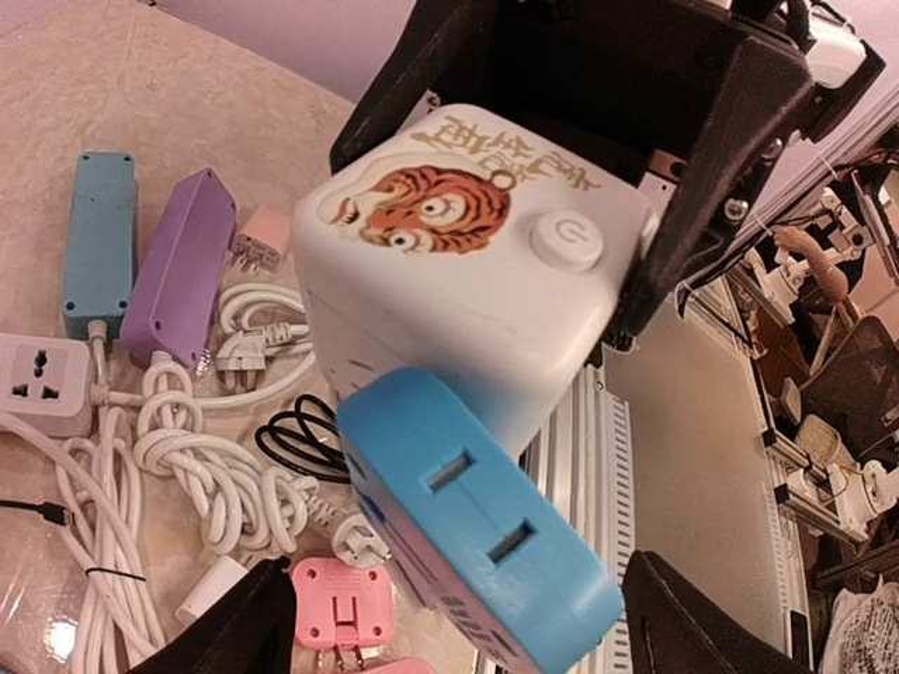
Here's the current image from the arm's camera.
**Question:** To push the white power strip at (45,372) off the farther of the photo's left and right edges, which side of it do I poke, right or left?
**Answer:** Left

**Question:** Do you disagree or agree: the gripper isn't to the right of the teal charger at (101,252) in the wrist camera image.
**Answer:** Disagree

